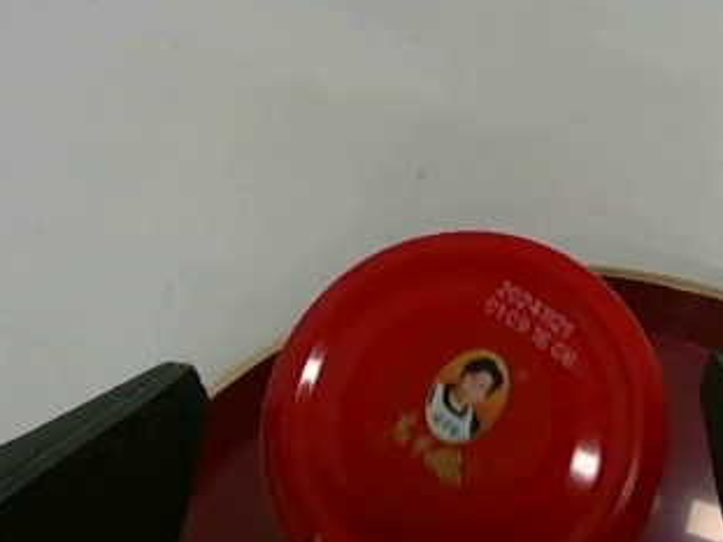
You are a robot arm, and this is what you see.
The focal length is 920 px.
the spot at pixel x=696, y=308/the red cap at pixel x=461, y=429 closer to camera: red cap at pixel x=461, y=429
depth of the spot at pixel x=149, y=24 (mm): 361
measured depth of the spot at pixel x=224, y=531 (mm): 285
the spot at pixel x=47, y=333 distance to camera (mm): 326
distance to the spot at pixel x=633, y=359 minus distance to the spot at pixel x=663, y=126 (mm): -155
